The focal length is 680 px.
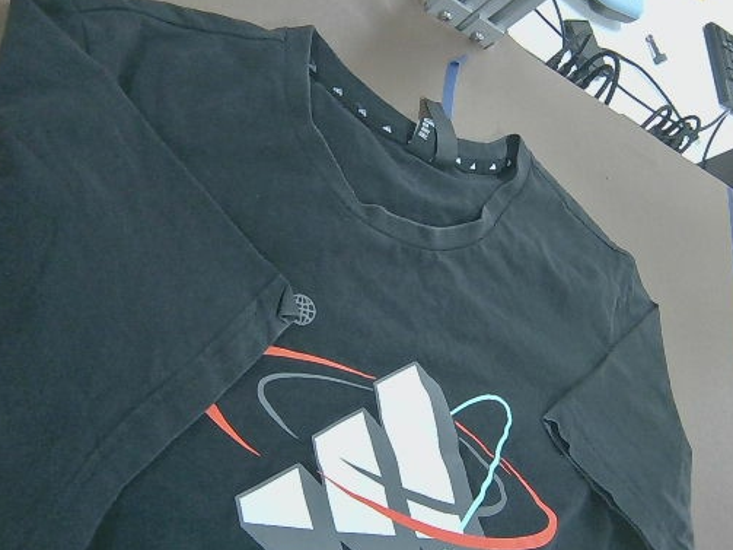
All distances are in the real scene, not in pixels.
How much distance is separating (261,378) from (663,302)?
40.6 cm

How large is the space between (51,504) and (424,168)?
0.299 m

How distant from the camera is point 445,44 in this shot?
0.510 m

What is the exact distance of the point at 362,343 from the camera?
39.5 centimetres

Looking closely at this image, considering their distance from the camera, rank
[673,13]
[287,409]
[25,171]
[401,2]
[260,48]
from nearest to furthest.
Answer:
[25,171] < [287,409] < [260,48] < [401,2] < [673,13]

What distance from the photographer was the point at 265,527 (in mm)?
334

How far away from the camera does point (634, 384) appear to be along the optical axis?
0.525 meters

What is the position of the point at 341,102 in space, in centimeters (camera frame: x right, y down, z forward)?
(-1.6, -11.1, 44.0)

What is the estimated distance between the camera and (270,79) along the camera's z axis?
404mm

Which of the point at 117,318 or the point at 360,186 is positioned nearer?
the point at 117,318

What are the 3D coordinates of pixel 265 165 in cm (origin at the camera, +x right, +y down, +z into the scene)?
(-5.7, -6.2, 39.0)

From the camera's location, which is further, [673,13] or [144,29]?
[673,13]

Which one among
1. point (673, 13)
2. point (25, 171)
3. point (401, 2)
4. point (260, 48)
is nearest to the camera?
point (25, 171)

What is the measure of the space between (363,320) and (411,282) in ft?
0.155

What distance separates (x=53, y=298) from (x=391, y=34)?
29.4 centimetres

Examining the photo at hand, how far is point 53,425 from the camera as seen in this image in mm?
295

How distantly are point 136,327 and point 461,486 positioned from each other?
0.697 feet

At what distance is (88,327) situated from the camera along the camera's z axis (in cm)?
31.5

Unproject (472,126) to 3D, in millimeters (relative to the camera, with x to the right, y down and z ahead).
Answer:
(80, -112, 508)

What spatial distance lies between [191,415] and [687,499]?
389 millimetres

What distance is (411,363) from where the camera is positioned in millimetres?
411

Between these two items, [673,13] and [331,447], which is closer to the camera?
[331,447]

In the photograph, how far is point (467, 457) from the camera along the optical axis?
0.416m
